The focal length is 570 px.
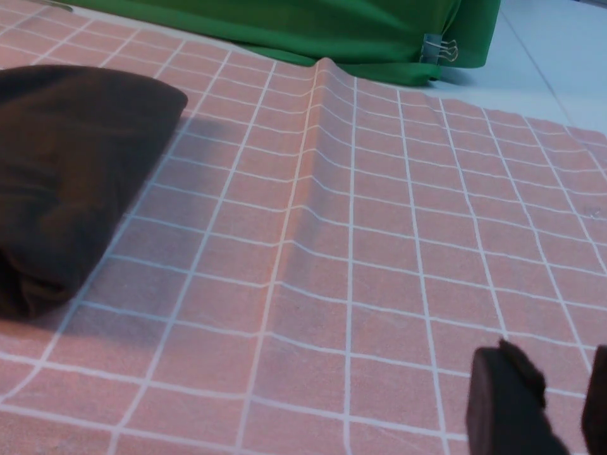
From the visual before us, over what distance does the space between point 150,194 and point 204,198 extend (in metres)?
0.034

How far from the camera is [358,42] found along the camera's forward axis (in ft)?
2.171

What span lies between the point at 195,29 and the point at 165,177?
0.335m

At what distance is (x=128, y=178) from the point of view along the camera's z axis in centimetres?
38.4

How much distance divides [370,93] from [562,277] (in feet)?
0.969

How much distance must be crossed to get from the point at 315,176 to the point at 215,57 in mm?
237

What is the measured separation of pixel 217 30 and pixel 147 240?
1.315 ft

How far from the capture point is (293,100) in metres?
0.547

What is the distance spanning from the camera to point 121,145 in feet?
1.349

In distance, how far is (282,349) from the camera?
29.6cm

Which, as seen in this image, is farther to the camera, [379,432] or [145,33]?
[145,33]

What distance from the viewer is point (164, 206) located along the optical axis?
37.9 centimetres

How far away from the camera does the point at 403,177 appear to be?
45.8 centimetres

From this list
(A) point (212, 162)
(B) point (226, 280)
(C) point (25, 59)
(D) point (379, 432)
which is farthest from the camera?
(C) point (25, 59)

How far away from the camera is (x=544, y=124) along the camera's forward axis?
1.991 ft

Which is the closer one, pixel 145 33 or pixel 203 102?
pixel 203 102

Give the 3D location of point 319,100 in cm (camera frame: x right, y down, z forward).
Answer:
(1.6, -12.2, 54.9)

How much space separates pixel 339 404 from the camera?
0.273 metres

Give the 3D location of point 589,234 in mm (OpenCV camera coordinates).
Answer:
(222, 5, 434)

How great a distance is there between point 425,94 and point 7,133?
1.330 feet

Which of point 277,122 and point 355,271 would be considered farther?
point 277,122

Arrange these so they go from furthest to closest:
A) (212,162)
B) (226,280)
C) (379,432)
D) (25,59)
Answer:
(25,59) > (212,162) > (226,280) > (379,432)

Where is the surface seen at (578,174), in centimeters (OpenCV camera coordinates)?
(25.5, -4.9, 52.0)
